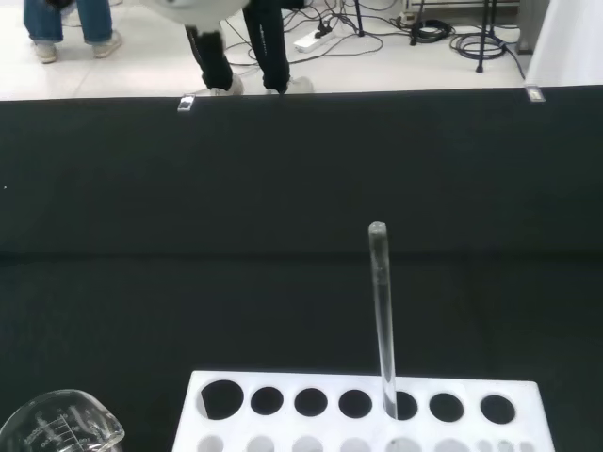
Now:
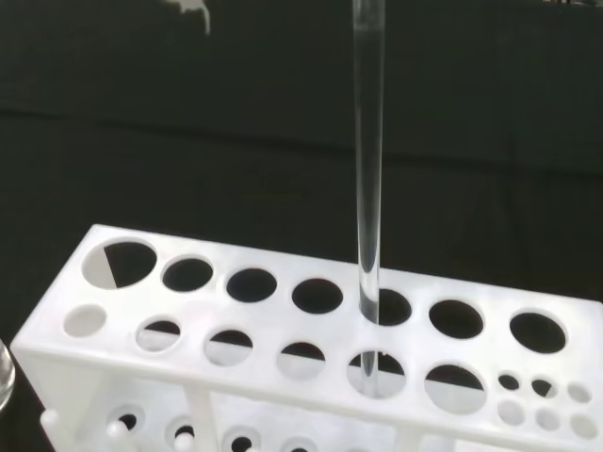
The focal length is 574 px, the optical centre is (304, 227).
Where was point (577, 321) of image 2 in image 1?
[521, 398]
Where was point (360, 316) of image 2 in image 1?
[385, 415]
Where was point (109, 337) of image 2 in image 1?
out of view
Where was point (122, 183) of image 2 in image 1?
[173, 306]
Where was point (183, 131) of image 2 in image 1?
[208, 251]
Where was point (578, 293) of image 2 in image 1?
[525, 351]
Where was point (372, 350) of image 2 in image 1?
[397, 439]
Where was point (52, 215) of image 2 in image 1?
[126, 343]
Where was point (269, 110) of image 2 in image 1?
[272, 222]
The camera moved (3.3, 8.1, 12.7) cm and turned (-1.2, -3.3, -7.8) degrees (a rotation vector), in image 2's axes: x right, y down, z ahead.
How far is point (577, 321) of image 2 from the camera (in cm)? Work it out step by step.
Same point in image 1: (521, 398)
Lens distortion: small
Corrected for the turn = (521, 398) rotated by (1.2, 3.3, 7.8) degrees = (533, 419)
Parallax in y = 419 - 321 = 98 px
Pixels from centre = 419 - 227 = 192 px
Depth = (focal length · move down - pixels from centre · move ahead) / parallax = (574 · 8.1 - 192 · 12.7) / 98 = (4649.4 - 2438.4) / 98 = 2211 / 98 = 22.6 cm
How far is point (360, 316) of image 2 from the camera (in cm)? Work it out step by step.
Same point in image 1: (385, 415)
Lens distortion: small
Corrected for the turn = (385, 415) rotated by (1.2, 3.3, 7.8) degrees = (393, 415)
Parallax in y = 415 - 316 = 99 px
Pixels from centre = 415 - 227 = 188 px
Depth = (focal length · move down - pixels from centre · move ahead) / parallax = (574 · 8.1 - 188 · 12.7) / 99 = (4649.4 - 2387.6) / 99 = 2261.8 / 99 = 22.8 cm
